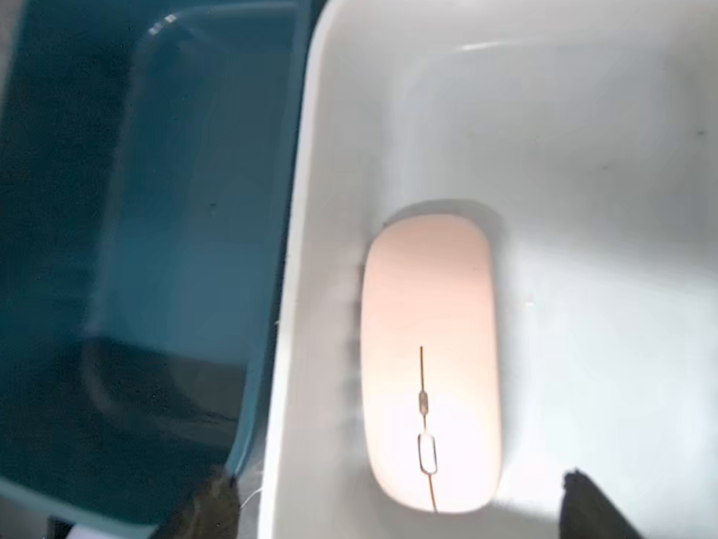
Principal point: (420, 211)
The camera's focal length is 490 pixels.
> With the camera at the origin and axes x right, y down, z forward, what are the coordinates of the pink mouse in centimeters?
(1.1, 5.1, 18.4)
